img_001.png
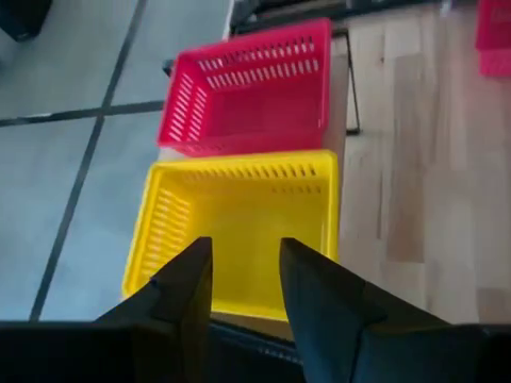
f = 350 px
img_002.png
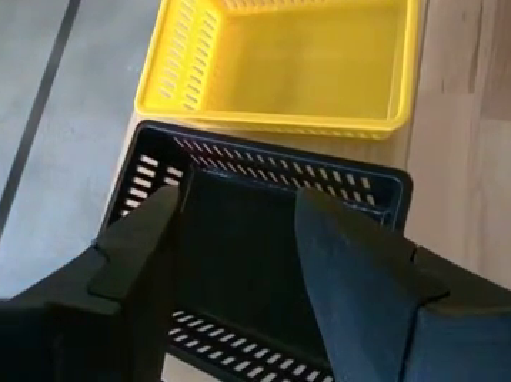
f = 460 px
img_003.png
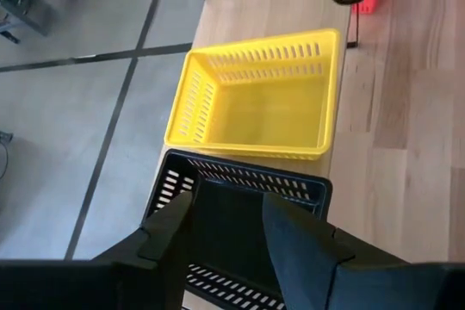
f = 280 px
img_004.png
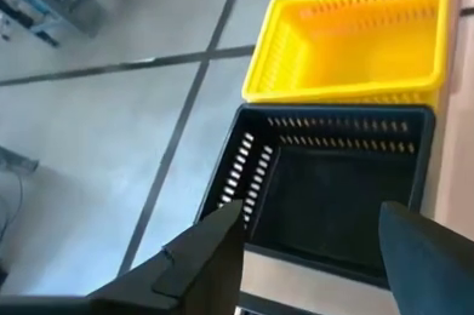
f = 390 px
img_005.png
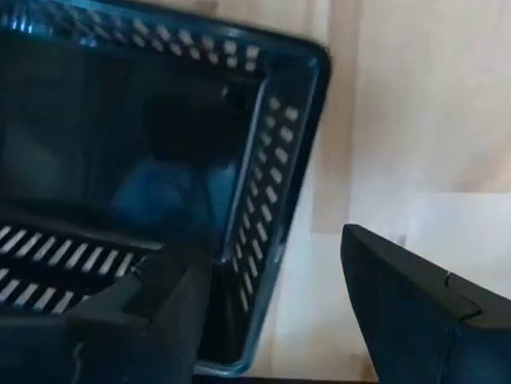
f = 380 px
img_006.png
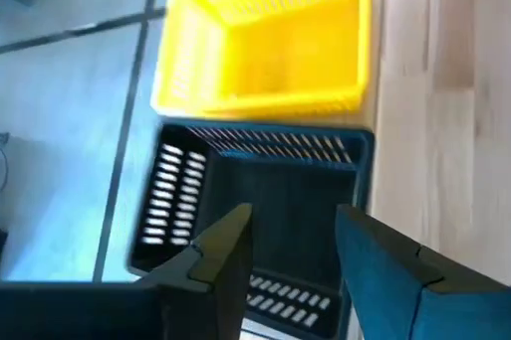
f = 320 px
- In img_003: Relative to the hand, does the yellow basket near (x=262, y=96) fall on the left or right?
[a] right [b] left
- a
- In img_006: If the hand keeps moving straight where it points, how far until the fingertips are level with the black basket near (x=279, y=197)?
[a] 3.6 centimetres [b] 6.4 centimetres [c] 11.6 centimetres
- c
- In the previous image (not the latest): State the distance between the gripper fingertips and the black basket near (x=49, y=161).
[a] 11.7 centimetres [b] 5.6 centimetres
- a
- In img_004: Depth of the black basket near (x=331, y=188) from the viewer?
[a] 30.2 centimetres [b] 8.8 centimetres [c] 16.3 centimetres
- a
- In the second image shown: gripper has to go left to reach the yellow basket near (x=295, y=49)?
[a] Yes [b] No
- b
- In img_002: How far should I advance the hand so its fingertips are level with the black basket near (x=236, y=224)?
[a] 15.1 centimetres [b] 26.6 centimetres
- a
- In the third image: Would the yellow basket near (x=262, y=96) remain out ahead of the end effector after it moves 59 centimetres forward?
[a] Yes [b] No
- b
